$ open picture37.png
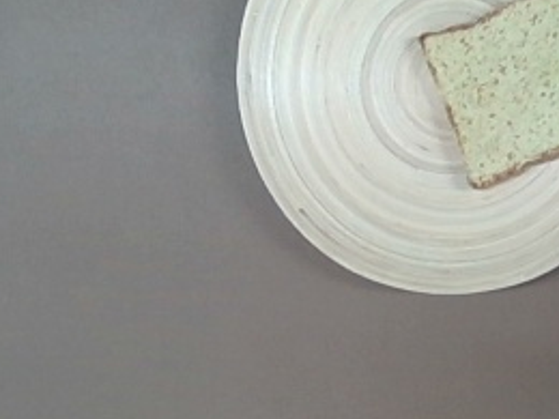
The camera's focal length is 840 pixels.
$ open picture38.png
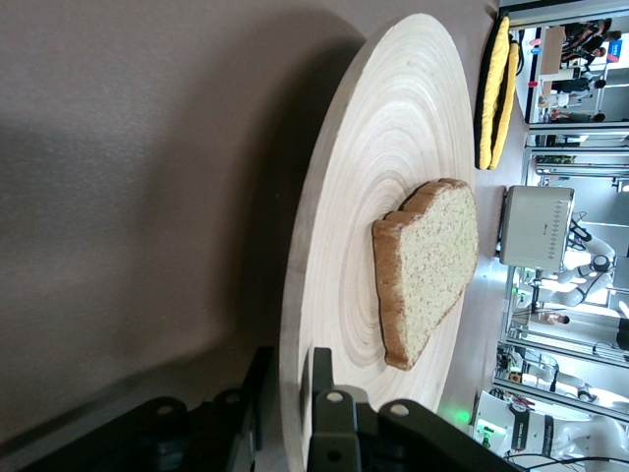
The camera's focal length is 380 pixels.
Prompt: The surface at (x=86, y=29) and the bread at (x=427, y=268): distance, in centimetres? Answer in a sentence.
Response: The distance from the surface at (x=86, y=29) to the bread at (x=427, y=268) is 23.4 cm.

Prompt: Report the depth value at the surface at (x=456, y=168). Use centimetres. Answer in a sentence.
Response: From where the picture was taken, the surface at (x=456, y=168) is about 32.6 cm away.

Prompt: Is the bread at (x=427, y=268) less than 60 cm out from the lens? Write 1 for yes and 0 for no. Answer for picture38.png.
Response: 1

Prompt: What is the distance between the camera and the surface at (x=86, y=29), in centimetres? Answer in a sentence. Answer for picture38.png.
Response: The estimated depth of the surface at (x=86, y=29) from the camera is 10.1 cm.

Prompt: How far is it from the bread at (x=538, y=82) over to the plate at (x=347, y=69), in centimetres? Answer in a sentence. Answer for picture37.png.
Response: The bread at (x=538, y=82) and the plate at (x=347, y=69) are 14.0 cm apart.

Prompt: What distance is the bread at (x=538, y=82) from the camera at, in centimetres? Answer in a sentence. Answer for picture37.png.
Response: The estimated depth of the bread at (x=538, y=82) from the camera is 56.6 cm.

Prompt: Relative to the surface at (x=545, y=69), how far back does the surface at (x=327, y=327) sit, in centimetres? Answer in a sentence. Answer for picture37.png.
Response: The depth of the surface at (x=327, y=327) exceeds that of the surface at (x=545, y=69) by 9.0 cm.

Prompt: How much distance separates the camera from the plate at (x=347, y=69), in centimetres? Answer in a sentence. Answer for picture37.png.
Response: The z-distance from the camera to the plate at (x=347, y=69) is 62.0 cm.

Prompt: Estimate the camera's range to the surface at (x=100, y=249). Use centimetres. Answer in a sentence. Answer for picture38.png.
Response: The scene depth at the surface at (x=100, y=249) is 11.1 cm.

